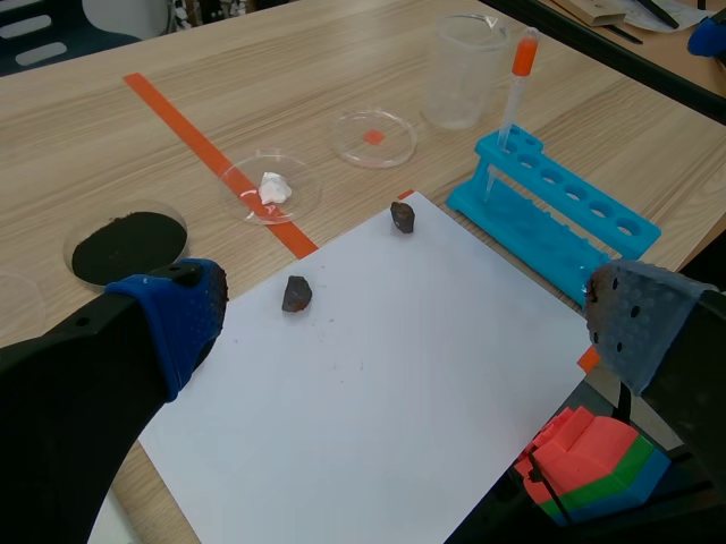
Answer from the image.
(1) The white paper at [359, 418] remains still. In the picture, must the small dark mineral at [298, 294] travel down or up to get to it?
Solution: down
(2) is the small dark mineral too wide for a gripper opening of 0.03 m?
Solution: No.
